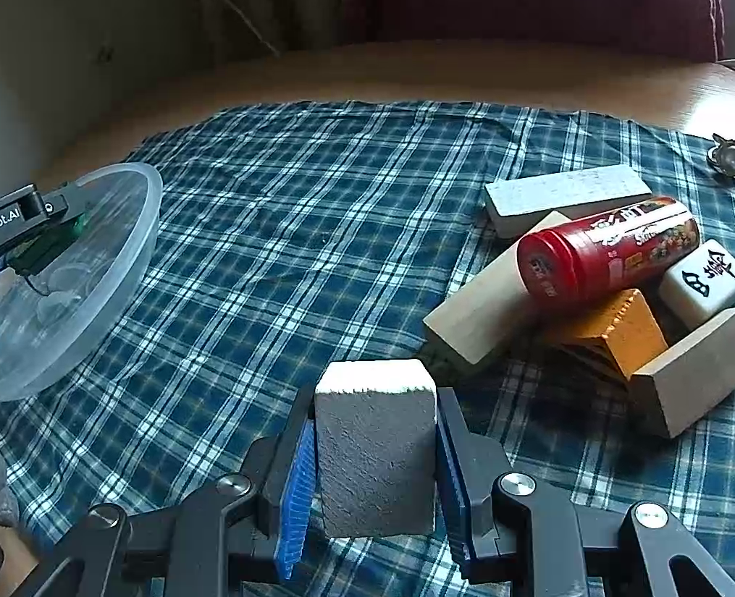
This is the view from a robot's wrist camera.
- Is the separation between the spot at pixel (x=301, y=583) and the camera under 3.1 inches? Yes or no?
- No
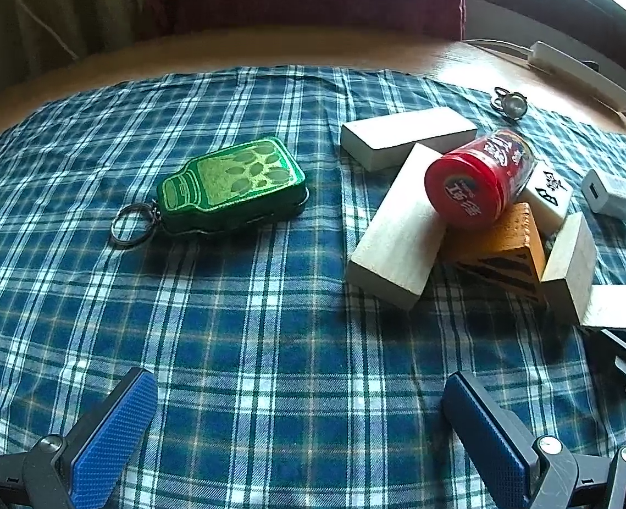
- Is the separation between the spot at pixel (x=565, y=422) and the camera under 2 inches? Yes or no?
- No
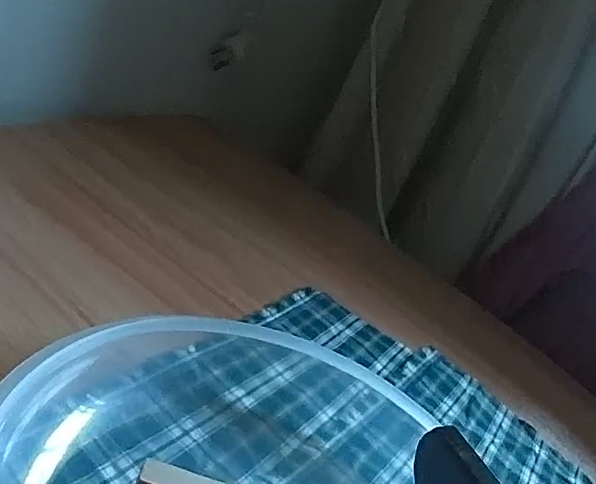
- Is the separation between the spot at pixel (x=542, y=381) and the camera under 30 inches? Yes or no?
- Yes
